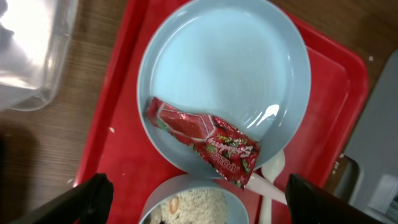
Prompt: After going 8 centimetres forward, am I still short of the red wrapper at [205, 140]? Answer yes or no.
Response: Yes.

